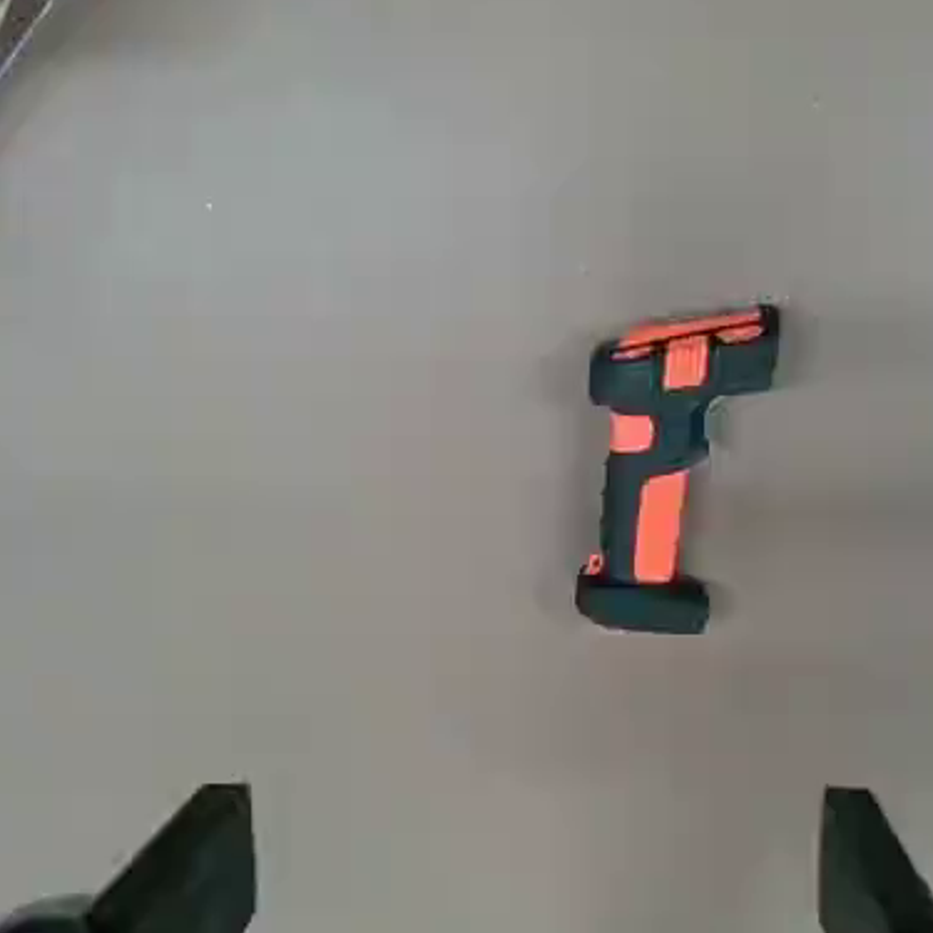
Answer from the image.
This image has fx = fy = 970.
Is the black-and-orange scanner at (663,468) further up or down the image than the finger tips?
up
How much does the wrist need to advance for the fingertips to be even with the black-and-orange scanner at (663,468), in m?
0.381
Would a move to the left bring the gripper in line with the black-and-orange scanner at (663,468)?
no
